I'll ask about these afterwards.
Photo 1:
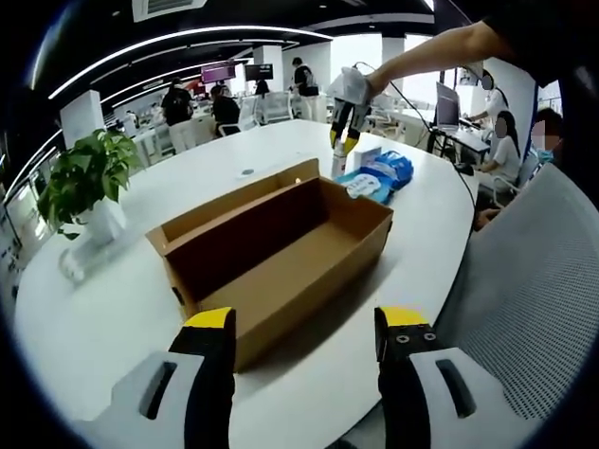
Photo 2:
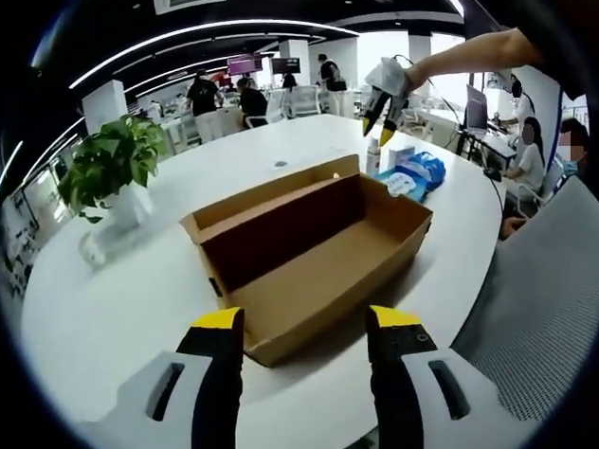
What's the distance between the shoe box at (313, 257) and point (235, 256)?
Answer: 4.8 inches.
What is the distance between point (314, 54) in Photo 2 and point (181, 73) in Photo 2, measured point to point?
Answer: 176.4 inches.
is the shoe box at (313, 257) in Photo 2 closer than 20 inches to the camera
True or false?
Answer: True.
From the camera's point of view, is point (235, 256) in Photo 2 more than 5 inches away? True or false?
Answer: True.
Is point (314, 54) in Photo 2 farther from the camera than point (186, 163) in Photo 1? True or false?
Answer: True.
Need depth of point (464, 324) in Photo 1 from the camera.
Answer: 7.4 inches.
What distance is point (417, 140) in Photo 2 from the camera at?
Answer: 29.7 inches.
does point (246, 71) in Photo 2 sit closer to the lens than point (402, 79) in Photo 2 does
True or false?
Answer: False.
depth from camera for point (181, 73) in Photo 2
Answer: 166.0 inches.
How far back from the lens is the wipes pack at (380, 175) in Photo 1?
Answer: 18.2 inches.
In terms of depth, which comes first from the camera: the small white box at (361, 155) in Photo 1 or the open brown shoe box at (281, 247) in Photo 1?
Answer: The open brown shoe box.
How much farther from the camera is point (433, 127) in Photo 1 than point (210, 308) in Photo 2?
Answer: 20.3 inches.
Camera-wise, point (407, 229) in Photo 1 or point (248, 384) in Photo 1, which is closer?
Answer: Point (248, 384) in Photo 1.
